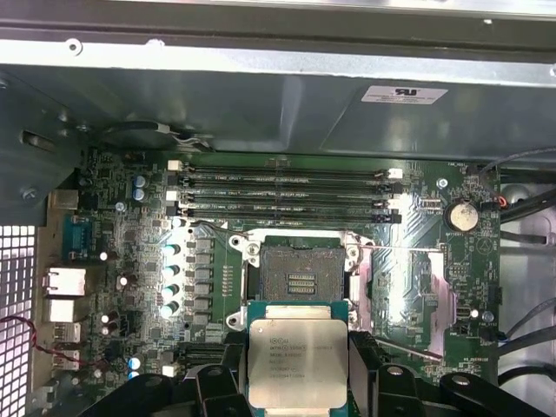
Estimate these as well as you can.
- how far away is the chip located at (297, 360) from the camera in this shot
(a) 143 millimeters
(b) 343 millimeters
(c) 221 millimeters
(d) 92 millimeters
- (a) 143 millimeters
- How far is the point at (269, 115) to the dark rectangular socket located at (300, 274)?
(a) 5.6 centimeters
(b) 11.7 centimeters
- (b) 11.7 centimeters
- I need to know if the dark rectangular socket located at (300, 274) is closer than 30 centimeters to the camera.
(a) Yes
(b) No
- (a) Yes
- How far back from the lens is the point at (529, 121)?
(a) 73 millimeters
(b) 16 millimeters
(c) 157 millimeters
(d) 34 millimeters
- (c) 157 millimeters
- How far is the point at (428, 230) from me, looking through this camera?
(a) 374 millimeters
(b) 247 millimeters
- (b) 247 millimeters
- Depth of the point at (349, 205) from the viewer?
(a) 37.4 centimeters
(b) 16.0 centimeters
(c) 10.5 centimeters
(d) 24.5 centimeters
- (d) 24.5 centimeters
